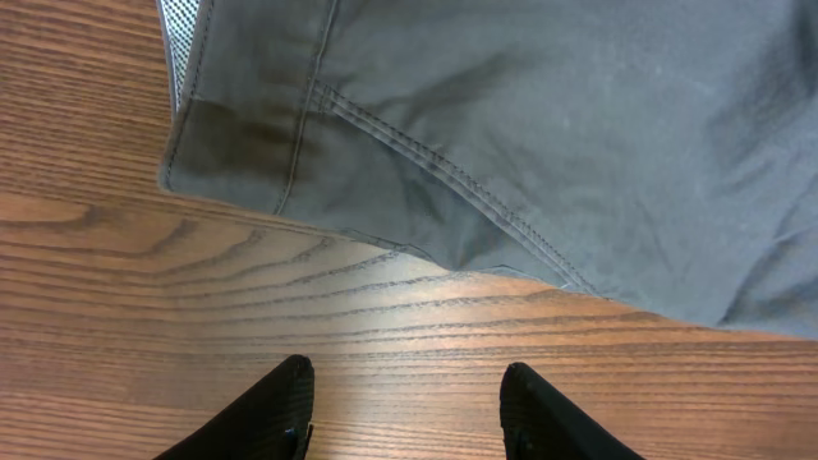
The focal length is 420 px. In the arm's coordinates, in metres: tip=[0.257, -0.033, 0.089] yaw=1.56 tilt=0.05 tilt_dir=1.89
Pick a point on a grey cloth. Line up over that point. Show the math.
Grey cloth: at (557, 141)
Where the gripper would land: (399, 216)
Offset right in the picture ~ 0.066 m
Offset up in the picture ~ 0.032 m
Picture right, in the arm's axes = (cos(yaw), sin(yaw)) = (cos(1.56), sin(1.56)) = (0.011, 1.000)
Picture up, in the arm's axes = (-sin(yaw), cos(yaw)) = (-1.000, 0.011)
Move = offset right * picture right + offset up * picture up = 0.066 * (0.011, 1.000) + 0.032 * (-1.000, 0.011) = (-0.031, 0.066) m
Target = tip + move = (0.257, -0.033) + (-0.031, 0.066) = (0.226, 0.033) m
Length of the move = sqrt((-0.031)**2 + 0.066**2) = 0.073 m
Lined up already (within 0.02 m)? 0.073 >= 0.02, so no
